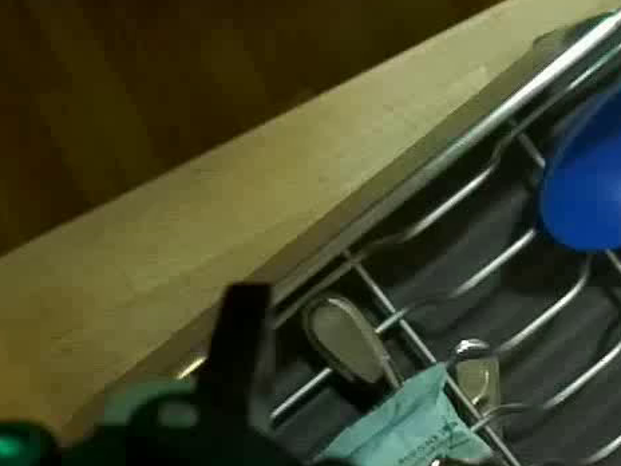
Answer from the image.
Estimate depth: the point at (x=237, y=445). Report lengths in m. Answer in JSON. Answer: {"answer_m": 0.110}
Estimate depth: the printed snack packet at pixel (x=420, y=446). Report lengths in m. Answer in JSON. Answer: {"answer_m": 0.376}
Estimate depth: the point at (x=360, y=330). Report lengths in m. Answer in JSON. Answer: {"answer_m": 0.410}
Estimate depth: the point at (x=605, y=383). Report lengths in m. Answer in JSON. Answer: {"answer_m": 0.448}
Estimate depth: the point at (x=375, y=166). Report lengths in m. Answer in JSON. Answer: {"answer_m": 0.461}
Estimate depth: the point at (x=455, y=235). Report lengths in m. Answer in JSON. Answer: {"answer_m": 0.435}
